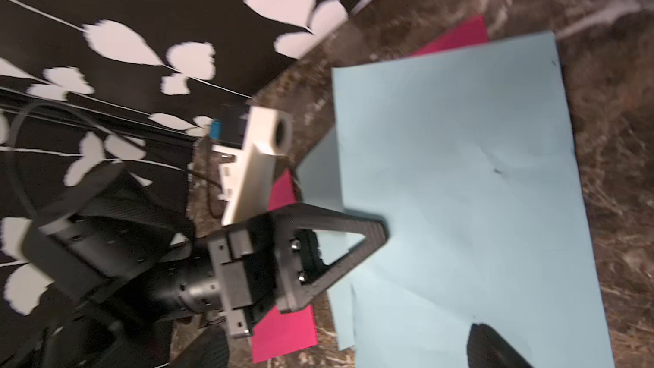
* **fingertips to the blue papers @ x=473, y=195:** 13.9 cm.
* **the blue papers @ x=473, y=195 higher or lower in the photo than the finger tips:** Higher.
